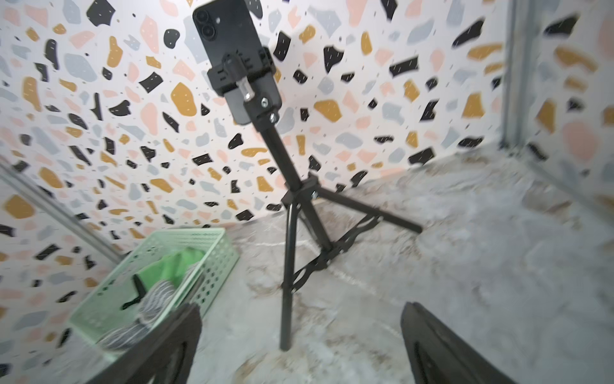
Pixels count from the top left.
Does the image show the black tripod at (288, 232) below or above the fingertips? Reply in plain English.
The black tripod at (288, 232) appears above the fingertips in the image.
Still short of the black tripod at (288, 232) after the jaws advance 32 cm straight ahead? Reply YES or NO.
NO.
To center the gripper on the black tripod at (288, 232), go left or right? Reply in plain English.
To line up with the black tripod at (288, 232), the gripper must shift left.
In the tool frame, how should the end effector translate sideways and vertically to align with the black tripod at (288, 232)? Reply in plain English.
The alignment correction needed for the black tripod at (288, 232) in gripper coordinates is 2.2 cm left and 10.1 cm down.
